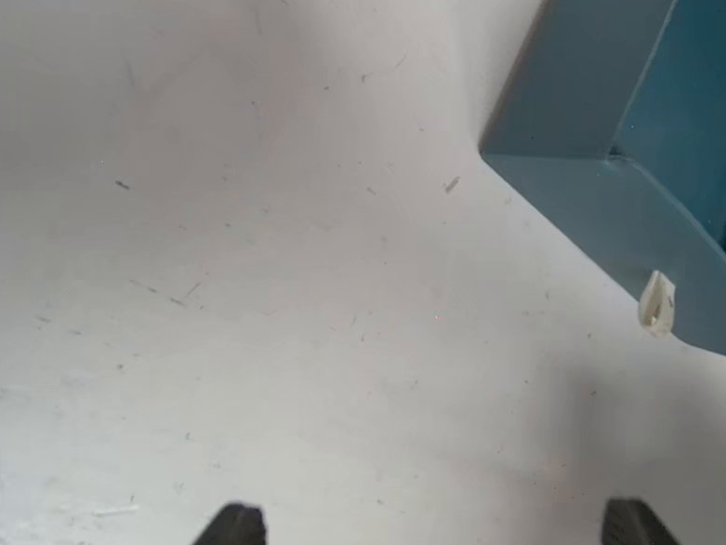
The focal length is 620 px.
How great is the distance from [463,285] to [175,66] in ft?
0.41

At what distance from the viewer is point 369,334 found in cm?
21.6

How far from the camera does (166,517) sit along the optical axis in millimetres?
189

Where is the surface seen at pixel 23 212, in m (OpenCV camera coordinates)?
(-0.079, -0.015, 0.158)

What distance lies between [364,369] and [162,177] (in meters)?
0.09

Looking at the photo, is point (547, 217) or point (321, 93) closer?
point (321, 93)

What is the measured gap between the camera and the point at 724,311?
250mm

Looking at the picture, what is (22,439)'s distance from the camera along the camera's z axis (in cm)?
16.6

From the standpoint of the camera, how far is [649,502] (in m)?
0.33

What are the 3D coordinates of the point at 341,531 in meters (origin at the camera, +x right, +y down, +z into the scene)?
(-0.005, 0.077, 0.222)

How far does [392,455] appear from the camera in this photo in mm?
229

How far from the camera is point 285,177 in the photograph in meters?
0.19

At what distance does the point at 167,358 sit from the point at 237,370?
2.0cm

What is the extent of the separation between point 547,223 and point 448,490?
0.11 meters

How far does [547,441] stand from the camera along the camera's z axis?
27.5 cm

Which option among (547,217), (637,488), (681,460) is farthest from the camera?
(681,460)

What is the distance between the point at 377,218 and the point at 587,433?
15.2 centimetres

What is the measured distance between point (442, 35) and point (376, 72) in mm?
32

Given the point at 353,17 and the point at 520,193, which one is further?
the point at 520,193

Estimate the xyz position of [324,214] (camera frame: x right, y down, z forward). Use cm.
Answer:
(-1.1, -1.8, 20.1)

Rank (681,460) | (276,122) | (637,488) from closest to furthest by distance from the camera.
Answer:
(276,122) → (637,488) → (681,460)

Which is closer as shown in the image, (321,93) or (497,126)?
(321,93)

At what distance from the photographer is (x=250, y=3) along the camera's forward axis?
17.7cm
